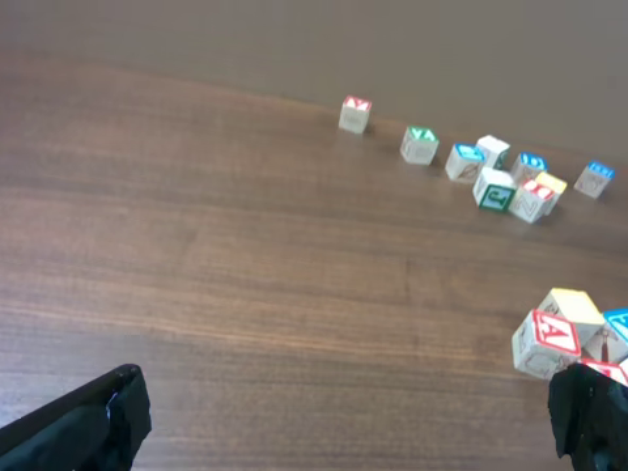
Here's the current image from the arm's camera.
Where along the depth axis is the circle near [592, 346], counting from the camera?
29.3 cm.
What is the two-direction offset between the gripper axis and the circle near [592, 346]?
Right by 16.2 cm, then down by 12.5 cm.
